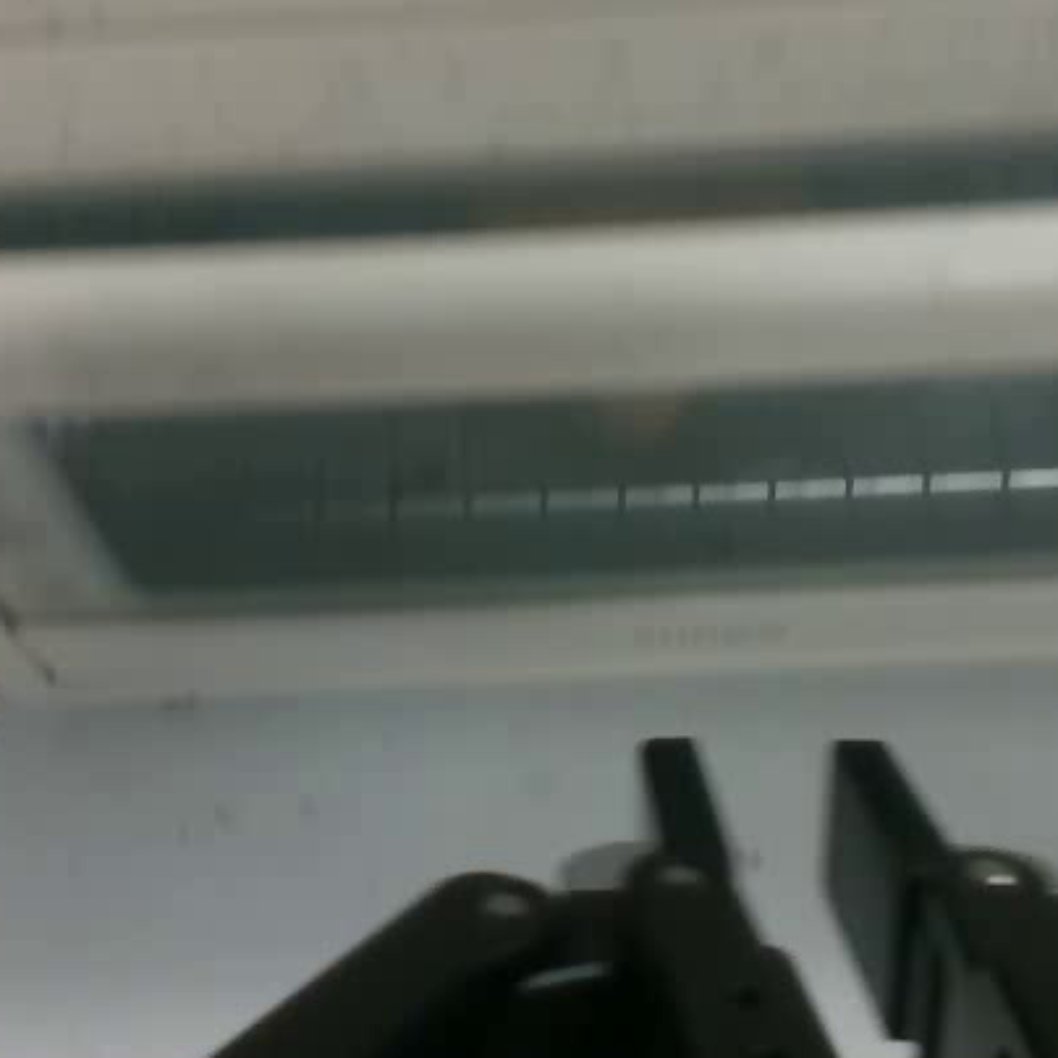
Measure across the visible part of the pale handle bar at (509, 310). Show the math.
Physical size ≈ 2.4 cm
Edge pixels: (506, 235), (514, 395)
Apparent size = sqrt((514 - 506)^2 + (395 - 235)^2) = 160 px
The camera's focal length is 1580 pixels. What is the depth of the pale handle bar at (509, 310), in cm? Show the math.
Distance from the camera = focal length * physical size / apparent size = 1580 * 2.4 / 160 = 23.7 cm
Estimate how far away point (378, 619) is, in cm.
49.5
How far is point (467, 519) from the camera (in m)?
0.52
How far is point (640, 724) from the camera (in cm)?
50.7
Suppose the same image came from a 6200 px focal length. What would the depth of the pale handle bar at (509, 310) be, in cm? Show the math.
Distance from the camera = focal length * physical size / apparent size = 6200 * 2.4 / 160 = 93.0 cm
